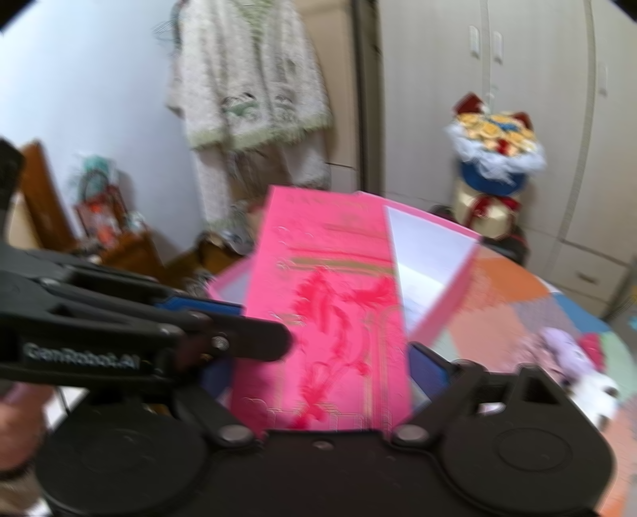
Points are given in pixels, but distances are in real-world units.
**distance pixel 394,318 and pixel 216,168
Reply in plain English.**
Going straight from pixel 394,318 to pixel 216,168 covers 97.4 centimeters.

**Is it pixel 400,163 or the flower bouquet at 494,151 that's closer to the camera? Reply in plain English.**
When pixel 400,163 and the flower bouquet at 494,151 are compared by distance to the camera, the closer is the flower bouquet at 494,151.

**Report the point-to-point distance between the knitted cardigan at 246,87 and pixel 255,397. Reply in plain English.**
The direct distance between the knitted cardigan at 246,87 and pixel 255,397 works out to 98.6 centimeters.

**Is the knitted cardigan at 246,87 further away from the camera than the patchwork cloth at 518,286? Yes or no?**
yes

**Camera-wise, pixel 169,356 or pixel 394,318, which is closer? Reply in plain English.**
Of the two, pixel 169,356 and pixel 394,318, the one nearest the camera is pixel 169,356.

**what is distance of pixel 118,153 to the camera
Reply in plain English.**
Pixel 118,153 lies at roughly 105.1 centimeters from the camera.

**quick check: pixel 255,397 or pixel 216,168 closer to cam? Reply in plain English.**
Of pixel 255,397 and pixel 216,168, nearest the camera position is pixel 255,397.

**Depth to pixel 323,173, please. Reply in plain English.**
The distance from the camera to pixel 323,173 is 127.4 centimeters.

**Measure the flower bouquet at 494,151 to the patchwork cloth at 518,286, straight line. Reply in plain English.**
A string stretched from the flower bouquet at 494,151 to the patchwork cloth at 518,286 would measure 34.4 centimeters.

